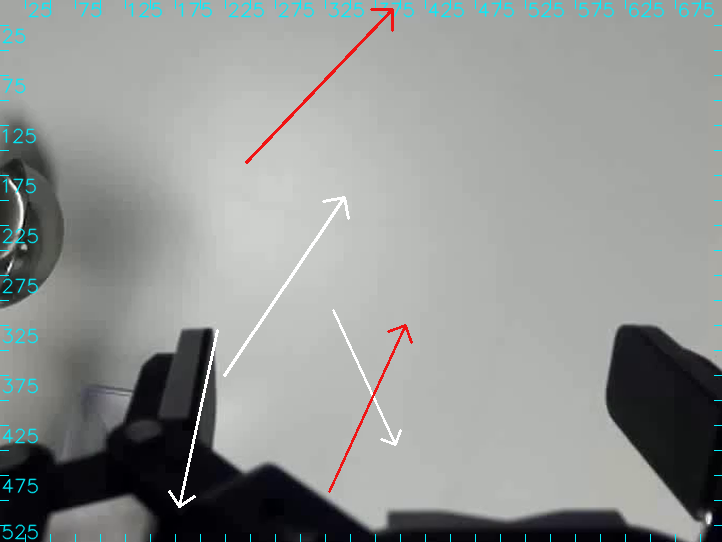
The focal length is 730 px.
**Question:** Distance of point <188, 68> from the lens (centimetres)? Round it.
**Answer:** 42 centimeters

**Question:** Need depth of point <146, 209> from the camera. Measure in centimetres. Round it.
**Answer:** 45 centimeters

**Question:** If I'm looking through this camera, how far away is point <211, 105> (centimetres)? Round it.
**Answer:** 44 centimeters

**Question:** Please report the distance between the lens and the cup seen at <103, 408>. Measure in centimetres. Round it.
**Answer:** 51 centimeters

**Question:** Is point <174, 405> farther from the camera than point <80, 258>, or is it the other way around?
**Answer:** point <80, 258>

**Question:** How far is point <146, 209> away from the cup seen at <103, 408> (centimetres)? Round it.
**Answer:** 16 centimeters

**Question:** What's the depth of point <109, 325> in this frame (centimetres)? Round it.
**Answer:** 48 centimeters

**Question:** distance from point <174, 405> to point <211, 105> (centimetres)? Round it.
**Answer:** 34 centimeters

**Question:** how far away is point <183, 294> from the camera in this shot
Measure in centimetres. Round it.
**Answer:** 49 centimeters

